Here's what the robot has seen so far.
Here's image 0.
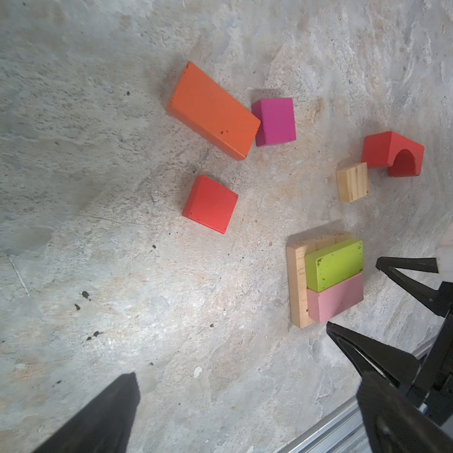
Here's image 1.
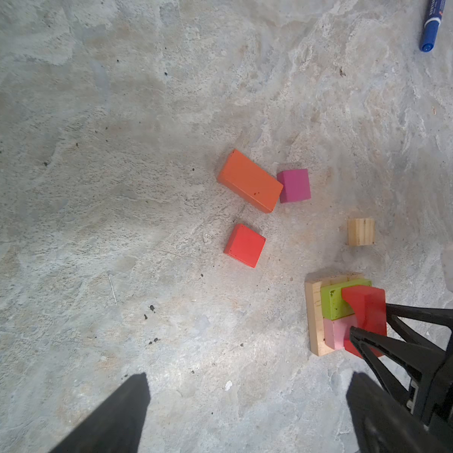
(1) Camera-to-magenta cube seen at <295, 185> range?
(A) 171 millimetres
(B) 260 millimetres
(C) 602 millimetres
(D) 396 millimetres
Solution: (B) 260 millimetres
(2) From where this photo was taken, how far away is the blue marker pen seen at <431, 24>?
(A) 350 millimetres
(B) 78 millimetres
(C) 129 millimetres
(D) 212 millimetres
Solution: (A) 350 millimetres
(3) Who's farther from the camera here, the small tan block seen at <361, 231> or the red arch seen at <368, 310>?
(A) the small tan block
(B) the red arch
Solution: (A) the small tan block
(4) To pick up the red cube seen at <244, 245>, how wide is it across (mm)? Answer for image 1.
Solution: 33 millimetres
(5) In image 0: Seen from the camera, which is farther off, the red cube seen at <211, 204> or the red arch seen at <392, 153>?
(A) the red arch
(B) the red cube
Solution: (A) the red arch
